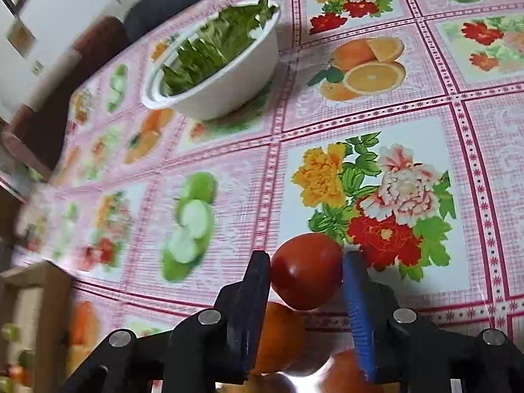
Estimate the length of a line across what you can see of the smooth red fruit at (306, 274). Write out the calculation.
Actual span ≈ 3.5 cm
Edges: (306, 233), (306, 311)
Span in the image = 311 - 233 = 78 px
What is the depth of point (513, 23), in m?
0.183
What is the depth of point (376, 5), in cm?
26.4
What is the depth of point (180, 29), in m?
0.369
